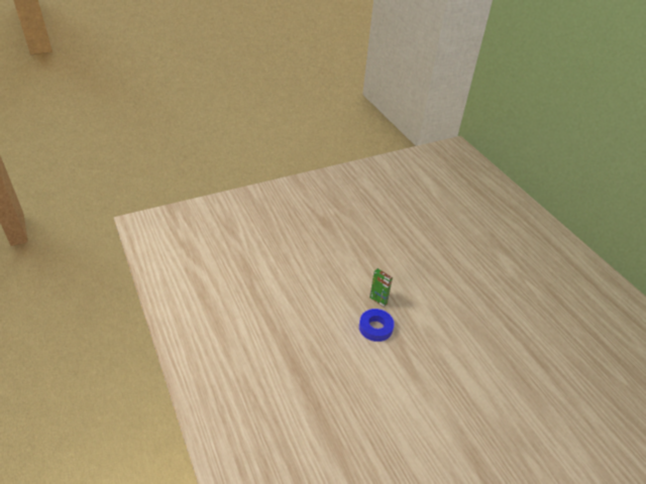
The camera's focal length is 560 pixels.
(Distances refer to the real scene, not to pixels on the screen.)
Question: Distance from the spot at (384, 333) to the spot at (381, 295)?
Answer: around 8.7 cm

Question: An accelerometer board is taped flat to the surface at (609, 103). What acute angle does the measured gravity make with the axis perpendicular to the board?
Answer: around 90 deg

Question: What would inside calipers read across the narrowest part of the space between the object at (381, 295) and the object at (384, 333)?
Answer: around 2.2 cm

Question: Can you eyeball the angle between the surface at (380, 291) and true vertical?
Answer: around 0 deg

